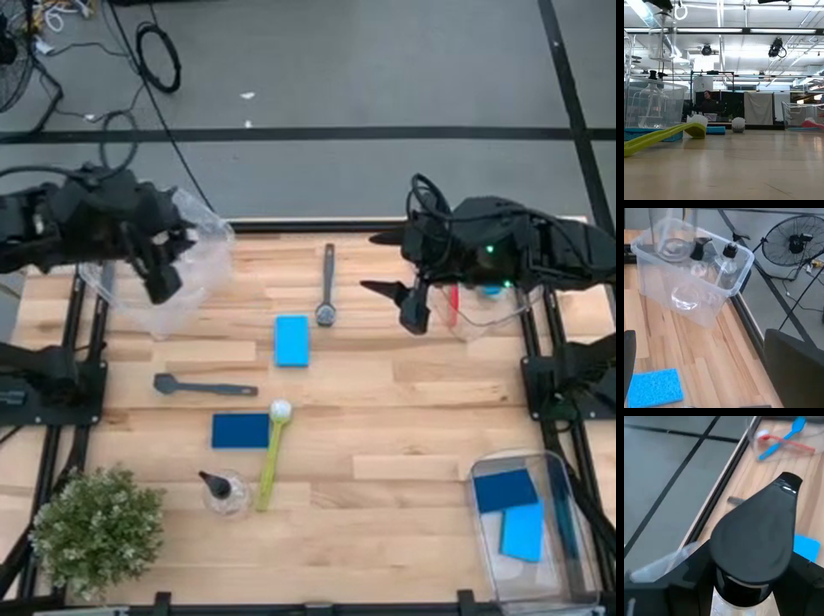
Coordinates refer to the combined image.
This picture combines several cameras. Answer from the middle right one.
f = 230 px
Point (x=792, y=239): how much farther than point (x=675, y=277)? Roughly is fine.
=> 5 feet.
Distance of point (x=768, y=271) relative to point (x=716, y=373)? Roughly is fine.
=> 6 feet.
Given point (x=678, y=254) and point (x=774, y=312), return the one closer to the camera.
=> Point (x=678, y=254).
Is point (x=716, y=373) more in the foreground than point (x=768, y=271)? Return a boolean.
=> True
Say the depth of point (x=781, y=225). Roughly is fine.
=> 7 feet.
